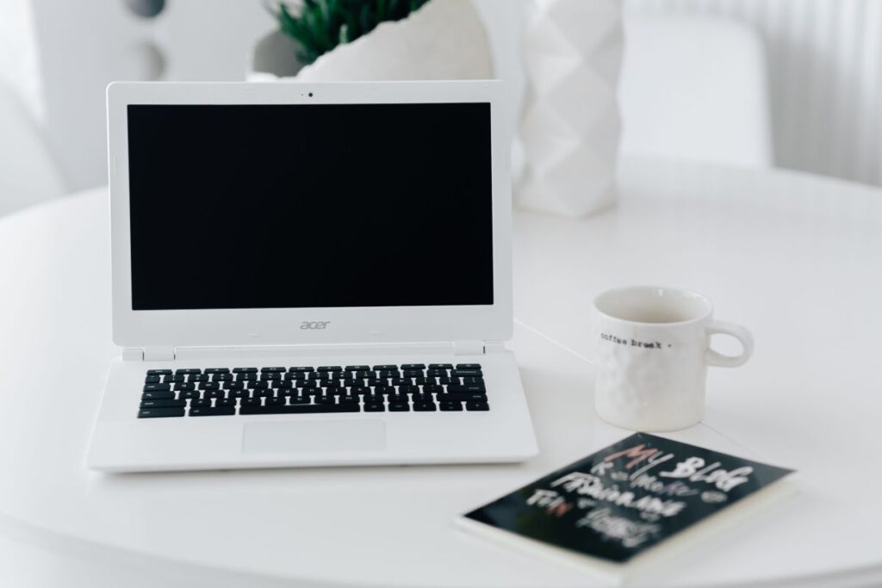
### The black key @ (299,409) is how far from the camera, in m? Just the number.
1.29

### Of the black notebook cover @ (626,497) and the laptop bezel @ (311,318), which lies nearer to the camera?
black notebook cover

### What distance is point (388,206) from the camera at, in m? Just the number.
1.39

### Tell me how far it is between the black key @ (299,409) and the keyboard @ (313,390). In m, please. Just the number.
0.03

